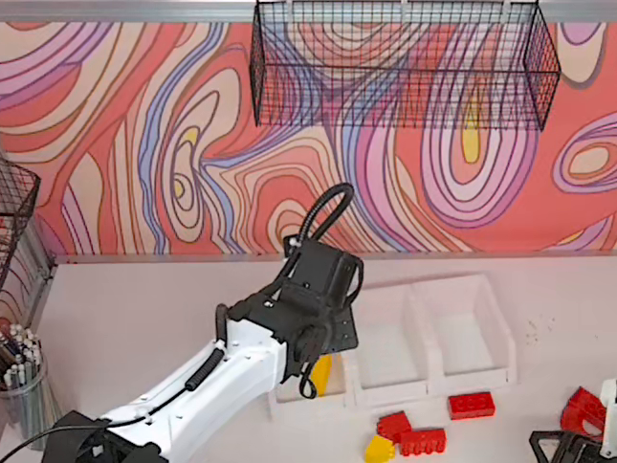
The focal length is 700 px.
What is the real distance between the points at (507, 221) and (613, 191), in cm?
18.1
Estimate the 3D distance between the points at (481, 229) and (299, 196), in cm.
32.9
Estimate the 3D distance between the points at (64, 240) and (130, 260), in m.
0.118
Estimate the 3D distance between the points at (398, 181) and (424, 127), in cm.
10.8
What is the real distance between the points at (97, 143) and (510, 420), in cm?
77.1
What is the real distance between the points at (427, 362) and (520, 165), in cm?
39.2
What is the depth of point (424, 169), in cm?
116.6
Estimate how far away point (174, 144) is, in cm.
112.1
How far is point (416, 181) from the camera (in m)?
1.175
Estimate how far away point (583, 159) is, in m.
1.148
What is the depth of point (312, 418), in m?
1.009
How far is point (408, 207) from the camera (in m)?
1.221
